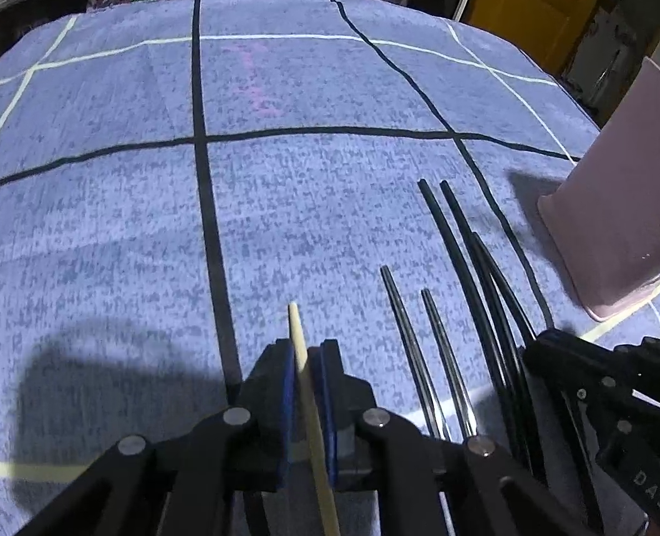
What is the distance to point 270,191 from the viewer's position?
159 millimetres

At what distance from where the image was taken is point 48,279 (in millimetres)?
111

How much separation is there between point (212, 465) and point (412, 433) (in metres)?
0.05

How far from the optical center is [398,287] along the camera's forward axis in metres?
0.15

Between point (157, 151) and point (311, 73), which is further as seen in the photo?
point (311, 73)

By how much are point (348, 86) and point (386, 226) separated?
12.5 centimetres

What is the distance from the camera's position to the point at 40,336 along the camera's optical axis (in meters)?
0.10

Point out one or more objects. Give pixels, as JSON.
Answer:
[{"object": "pale wooden chopstick", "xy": [317, 446]}]

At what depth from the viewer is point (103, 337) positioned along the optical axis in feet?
0.36

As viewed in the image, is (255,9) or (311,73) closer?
(311,73)

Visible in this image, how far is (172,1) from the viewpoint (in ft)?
0.87

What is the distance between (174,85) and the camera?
18.8 centimetres

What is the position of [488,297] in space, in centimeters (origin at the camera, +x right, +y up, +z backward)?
(7.9, -1.5, -15.8)

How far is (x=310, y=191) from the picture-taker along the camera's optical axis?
0.540 ft

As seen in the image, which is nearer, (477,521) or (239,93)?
(477,521)

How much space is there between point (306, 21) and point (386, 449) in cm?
35.9

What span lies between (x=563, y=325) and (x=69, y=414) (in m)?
0.24

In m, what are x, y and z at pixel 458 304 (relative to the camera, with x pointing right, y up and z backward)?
(0.060, -0.017, -0.152)
